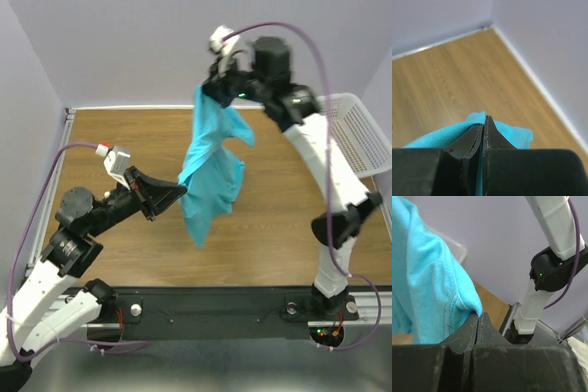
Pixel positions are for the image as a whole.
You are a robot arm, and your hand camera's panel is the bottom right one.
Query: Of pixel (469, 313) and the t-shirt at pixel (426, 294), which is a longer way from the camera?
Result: t-shirt at pixel (426, 294)
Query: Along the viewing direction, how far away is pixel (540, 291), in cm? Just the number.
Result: 41.0
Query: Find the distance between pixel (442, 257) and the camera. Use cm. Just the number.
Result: 16.1
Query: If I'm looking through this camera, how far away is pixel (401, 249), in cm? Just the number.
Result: 17.7
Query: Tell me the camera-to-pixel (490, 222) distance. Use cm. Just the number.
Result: 78.2
